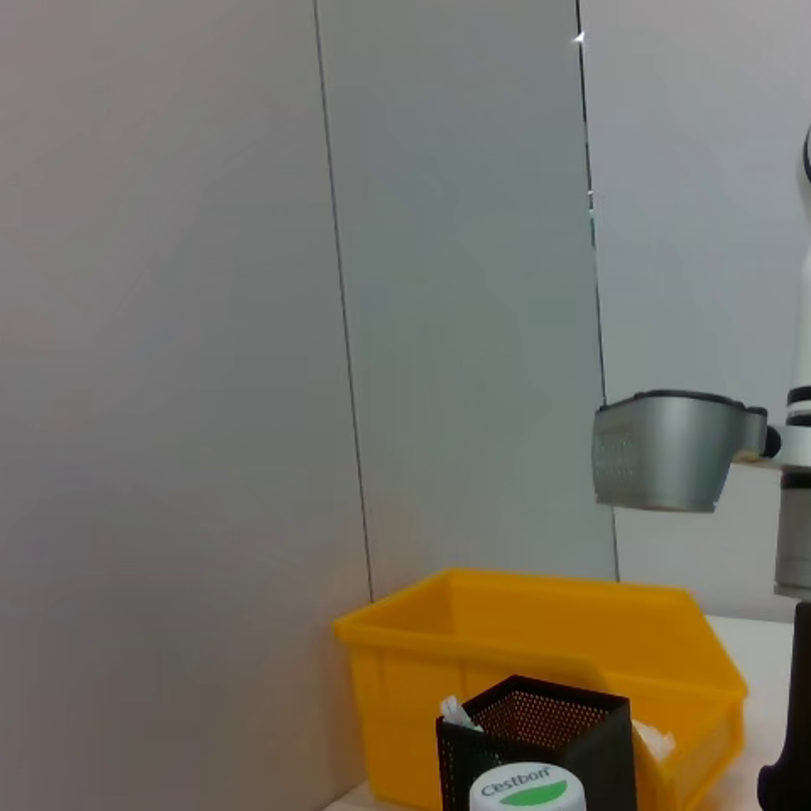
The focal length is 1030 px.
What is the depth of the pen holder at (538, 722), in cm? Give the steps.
Real span ≈ 9.6 cm
Edge pixels: (438, 743), (631, 743)
Span in pixels = 631 - 438 = 193 px
Depth = focal length × real span / span in pixels = 1030 × 9.6 / 193 = 51.2 cm
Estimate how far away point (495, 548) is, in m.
0.85
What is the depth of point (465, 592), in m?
0.74
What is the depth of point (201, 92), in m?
0.58
